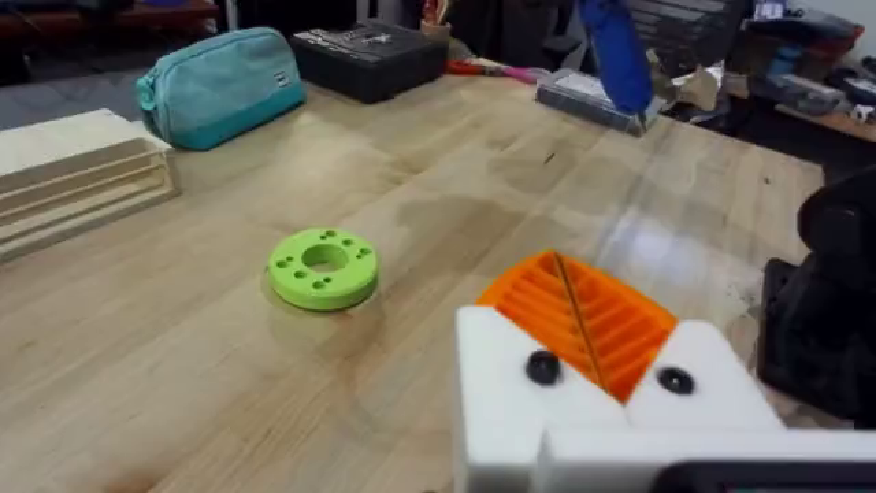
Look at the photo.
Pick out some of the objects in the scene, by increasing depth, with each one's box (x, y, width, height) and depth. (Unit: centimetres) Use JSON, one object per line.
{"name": "wooden box", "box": [0, 110, 179, 152], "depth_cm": 41.7}
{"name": "green ring", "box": [268, 229, 110, 82], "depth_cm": 42.2}
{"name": "blue plastic object", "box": [579, 0, 74, 115], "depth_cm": 46.0}
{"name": "teal pencil case", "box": [136, 27, 169, 124], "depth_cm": 54.9}
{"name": "black box", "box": [290, 19, 158, 84], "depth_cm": 71.1}
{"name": "blue plastic object", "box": [768, 45, 35, 30], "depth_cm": 154.5}

